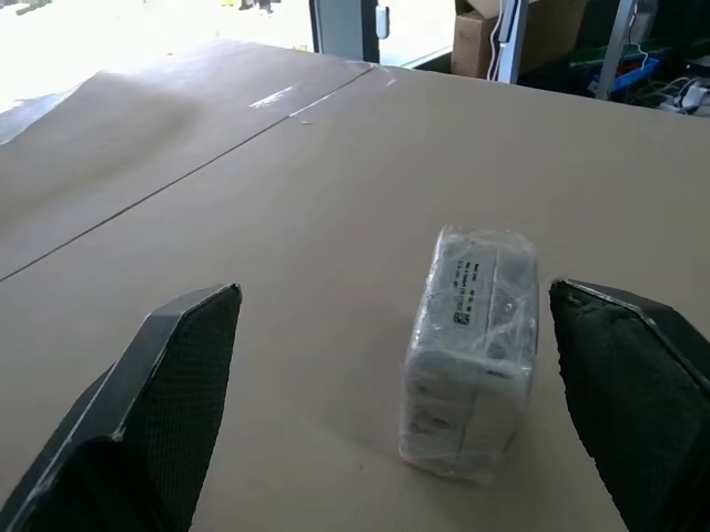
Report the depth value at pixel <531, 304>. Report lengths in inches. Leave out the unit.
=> 4.0
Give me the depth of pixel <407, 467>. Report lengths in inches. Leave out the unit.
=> 4.4
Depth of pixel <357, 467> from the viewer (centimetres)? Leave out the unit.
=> 11.0
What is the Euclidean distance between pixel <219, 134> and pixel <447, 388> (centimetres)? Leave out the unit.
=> 22.8
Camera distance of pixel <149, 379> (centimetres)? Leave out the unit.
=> 6.1
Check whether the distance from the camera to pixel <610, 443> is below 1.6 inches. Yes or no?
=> No.
